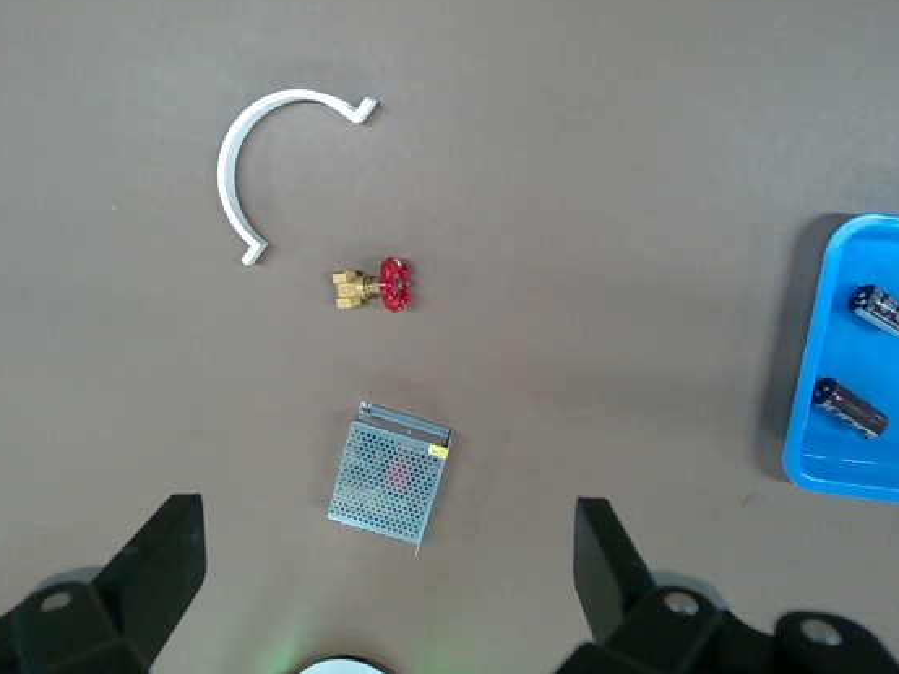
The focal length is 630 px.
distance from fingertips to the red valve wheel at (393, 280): 422 mm
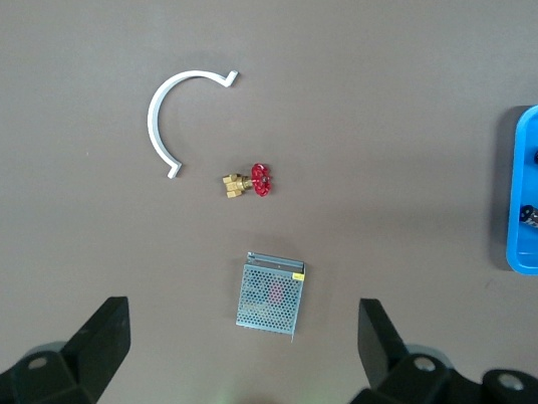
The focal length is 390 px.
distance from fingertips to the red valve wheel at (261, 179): 438 mm
